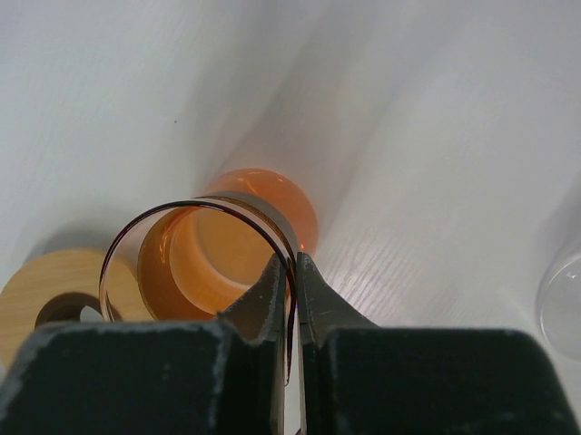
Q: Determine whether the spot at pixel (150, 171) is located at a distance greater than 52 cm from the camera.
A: no
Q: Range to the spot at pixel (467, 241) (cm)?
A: The spot at pixel (467, 241) sits about 25.0 cm away.
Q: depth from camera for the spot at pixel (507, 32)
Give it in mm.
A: The camera is 232 mm from the spot at pixel (507, 32).
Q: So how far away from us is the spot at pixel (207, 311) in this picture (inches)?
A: It's 6.5 in away.
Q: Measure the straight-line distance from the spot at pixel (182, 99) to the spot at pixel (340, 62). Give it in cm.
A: Looks like 11.0 cm.
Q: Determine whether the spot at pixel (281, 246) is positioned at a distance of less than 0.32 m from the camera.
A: yes
